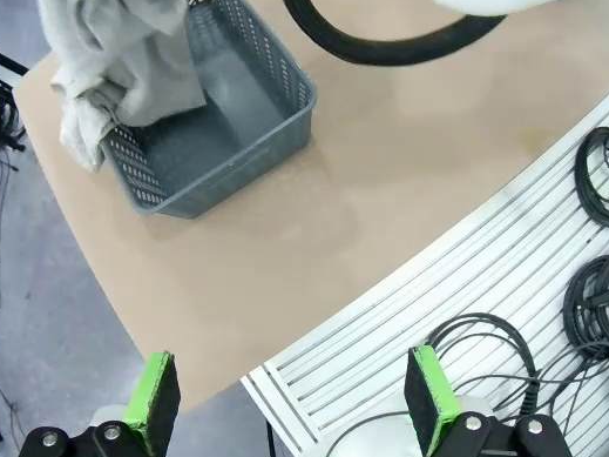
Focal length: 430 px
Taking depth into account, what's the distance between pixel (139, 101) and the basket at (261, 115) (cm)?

The distance is about 16.2 cm.

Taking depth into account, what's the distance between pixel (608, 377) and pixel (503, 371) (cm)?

The distance is about 23.7 cm.

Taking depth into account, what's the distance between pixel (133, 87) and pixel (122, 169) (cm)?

The distance is about 9.6 cm.

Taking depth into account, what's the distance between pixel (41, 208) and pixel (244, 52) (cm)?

The distance is about 136.9 cm.

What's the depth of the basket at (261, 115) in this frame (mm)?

537 mm.

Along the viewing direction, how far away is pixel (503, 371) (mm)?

Maybe 623 mm.

